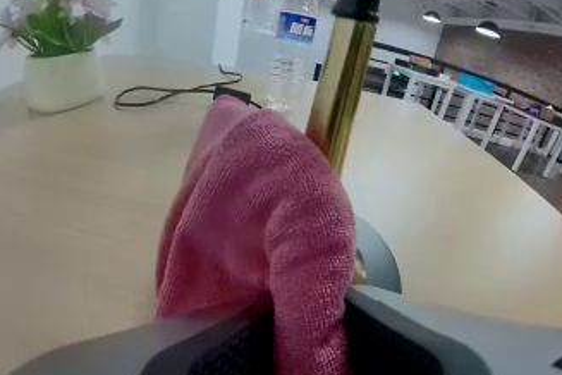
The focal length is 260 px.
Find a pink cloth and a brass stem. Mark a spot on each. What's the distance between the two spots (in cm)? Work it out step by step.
Pink cloth: at (260, 221), depth ≈ 10.2 cm
Brass stem: at (332, 112), depth ≈ 10.0 cm
Gap across the image ≈ 5.2 cm
Depth gap = 10.2 − 10.0 = 0.2 cm
Straight-line distance = √(gap across the image² + depth gap²) = √(5.2² + 0.2²) = 5.2 cm
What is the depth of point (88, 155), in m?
0.22
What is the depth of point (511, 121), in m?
3.76
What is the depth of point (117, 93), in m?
0.39
